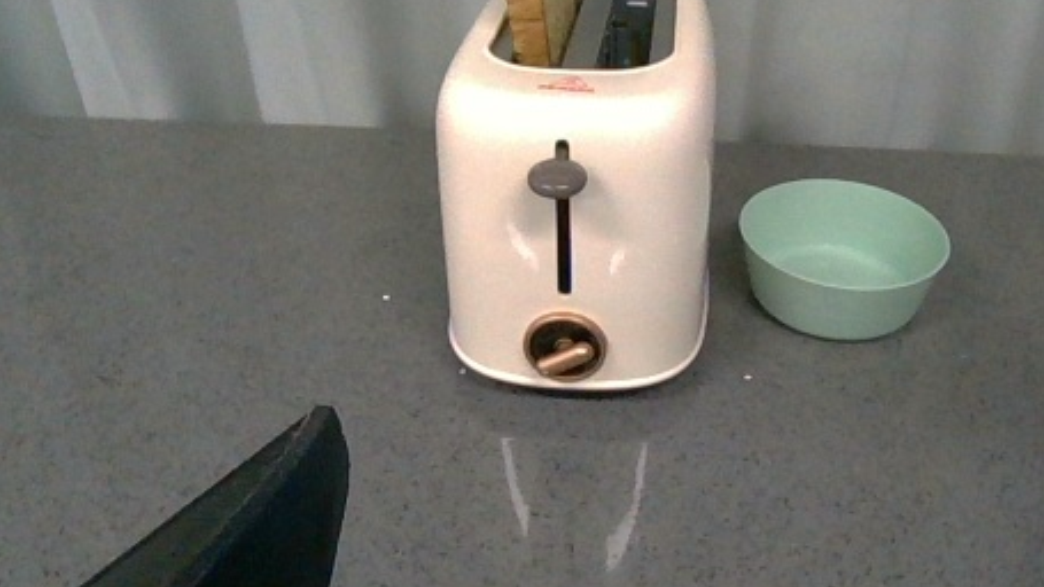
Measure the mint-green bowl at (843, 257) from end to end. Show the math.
Physical size ≈ 11.4 cm
Endpoints: (746, 259), (946, 259)
Size in pixels = 946 − 746 = 200 px
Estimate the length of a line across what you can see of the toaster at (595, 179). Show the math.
Physical size ≈ 12.2 cm
Endpoints: (441, 179), (710, 179)
Size in pixels = 710 − 441 = 269 px
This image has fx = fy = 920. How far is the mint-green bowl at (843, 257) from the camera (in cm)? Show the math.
Depth = focal length × physical size / size in pixels = 920 × 11.4 / 200 = 52.4 cm
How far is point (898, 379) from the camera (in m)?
0.488
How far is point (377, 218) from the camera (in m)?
0.627
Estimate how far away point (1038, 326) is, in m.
0.533
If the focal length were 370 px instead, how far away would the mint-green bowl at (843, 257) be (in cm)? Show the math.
Depth = focal length × physical size / size in pixels = 370 × 11.4 / 200 = 21.1 cm
